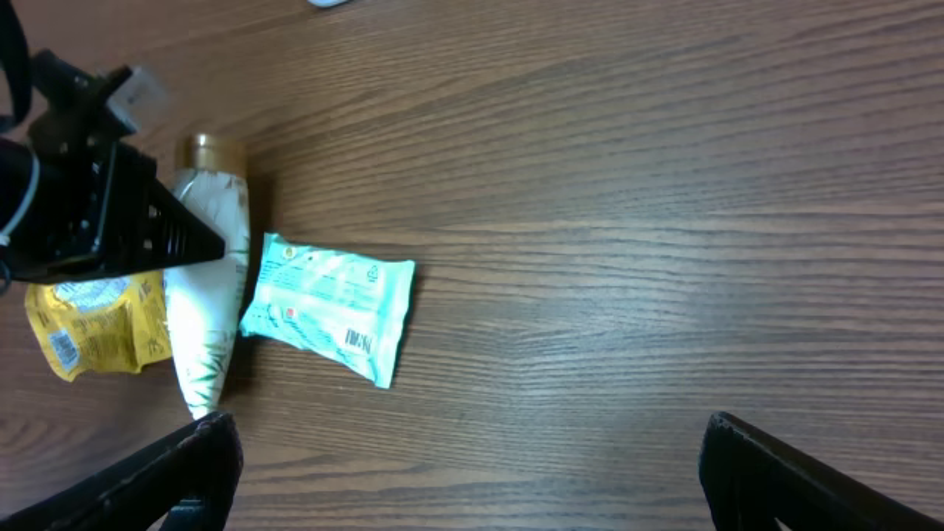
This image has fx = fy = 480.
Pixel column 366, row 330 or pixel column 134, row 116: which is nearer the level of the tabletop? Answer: Pixel column 366, row 330
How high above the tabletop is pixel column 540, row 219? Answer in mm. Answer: 0 millimetres
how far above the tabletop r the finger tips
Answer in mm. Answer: 218 millimetres
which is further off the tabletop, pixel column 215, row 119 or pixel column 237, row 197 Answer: Pixel column 237, row 197
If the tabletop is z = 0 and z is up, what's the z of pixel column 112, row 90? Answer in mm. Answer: 139 millimetres
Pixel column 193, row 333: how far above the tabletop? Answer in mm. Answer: 54 millimetres
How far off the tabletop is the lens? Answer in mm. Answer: 313 millimetres
